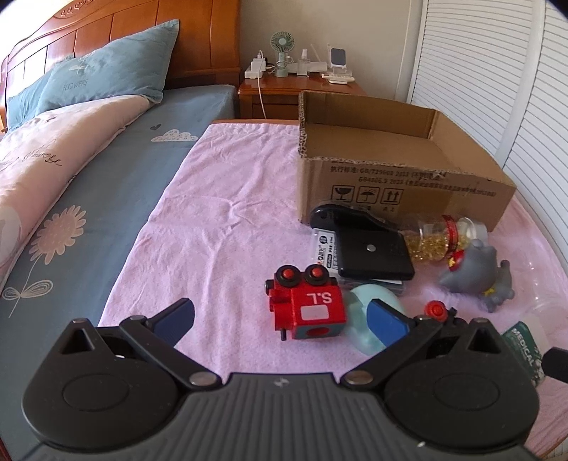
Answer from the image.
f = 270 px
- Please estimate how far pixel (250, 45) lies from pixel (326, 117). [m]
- 0.917m.
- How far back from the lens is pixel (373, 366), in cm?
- 6.4cm.
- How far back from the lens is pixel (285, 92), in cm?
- 82.5cm.
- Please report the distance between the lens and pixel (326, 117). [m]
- 0.409m.
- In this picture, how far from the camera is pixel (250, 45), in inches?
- 38.6in.
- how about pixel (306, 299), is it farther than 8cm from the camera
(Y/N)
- Y.
